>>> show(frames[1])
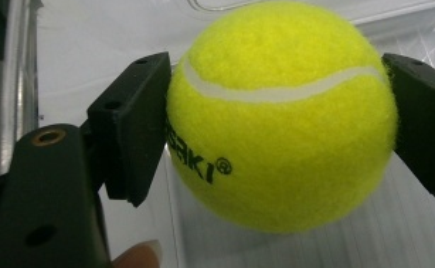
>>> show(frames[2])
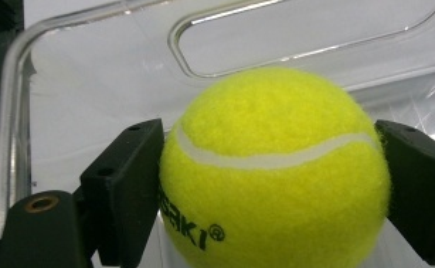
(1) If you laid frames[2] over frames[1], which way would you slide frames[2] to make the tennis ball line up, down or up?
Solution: Up.
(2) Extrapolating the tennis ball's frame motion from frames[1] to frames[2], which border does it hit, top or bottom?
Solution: Bottom.
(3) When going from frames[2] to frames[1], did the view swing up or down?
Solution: Down.
